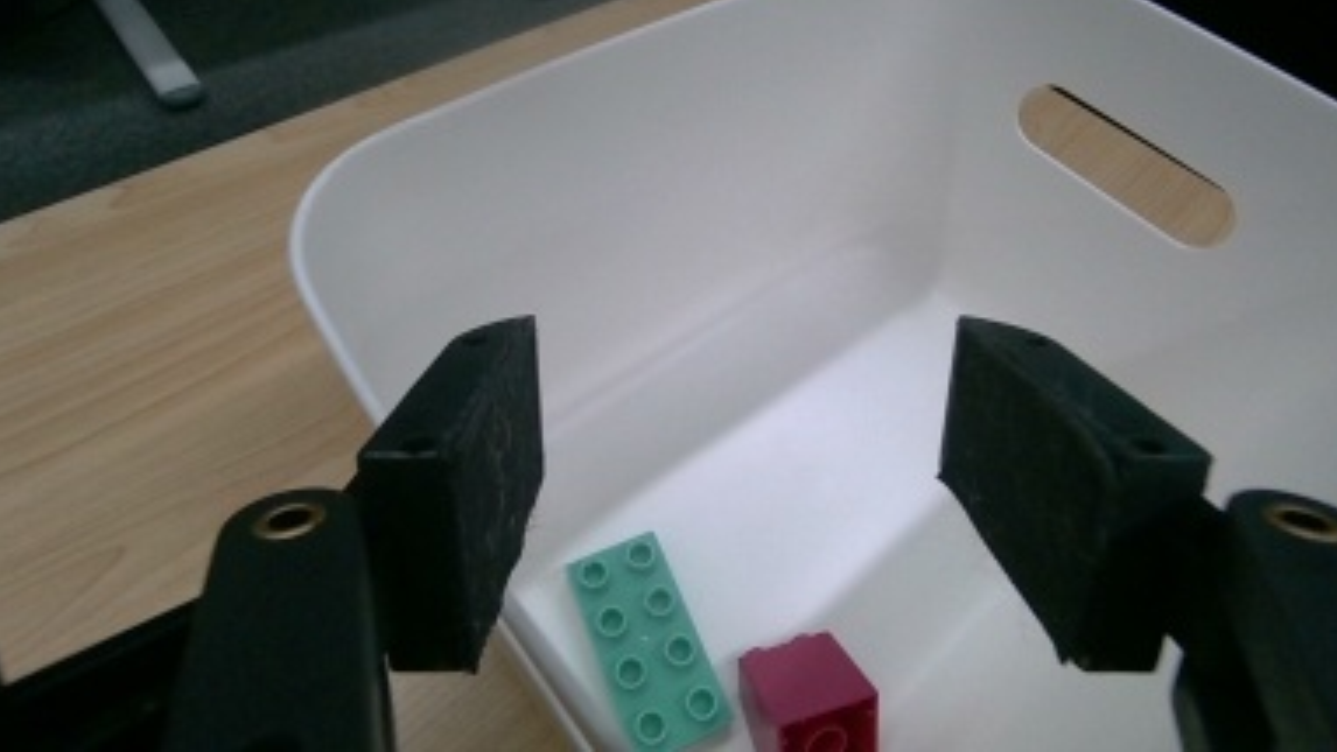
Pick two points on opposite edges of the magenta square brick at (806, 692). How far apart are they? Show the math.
Physical size ≈ 3.8 cm
Edge pixels: (743, 692), (876, 692)
Size in the image = 876 - 743 = 133 px
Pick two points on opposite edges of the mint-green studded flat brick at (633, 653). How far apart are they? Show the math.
Physical size ≈ 3.1 cm
Edge pixels: (600, 667), (694, 628)
Size in the image = √((694 - 600)² + (667 - 628)²) = 102 px
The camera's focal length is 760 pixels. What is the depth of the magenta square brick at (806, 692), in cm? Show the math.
Distance from the camera = focal length × physical size / size in the image = 760 × 3.8 / 133 = 21.7 cm
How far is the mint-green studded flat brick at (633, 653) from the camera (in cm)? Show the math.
Distance from the camera = focal length × physical size / size in the image = 760 × 3.1 / 102 = 23.1 cm
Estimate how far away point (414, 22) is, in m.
1.537
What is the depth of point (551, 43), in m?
0.441
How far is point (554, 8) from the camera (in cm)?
162.1
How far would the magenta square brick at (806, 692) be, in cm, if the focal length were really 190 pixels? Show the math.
Distance from the camera = focal length × physical size / size in the image = 190 × 3.8 / 133 = 5.4 cm
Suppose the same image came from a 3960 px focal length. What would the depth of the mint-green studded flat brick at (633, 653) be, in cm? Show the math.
Distance from the camera = focal length × physical size / size in the image = 3960 × 3.1 / 102 = 120.4 cm
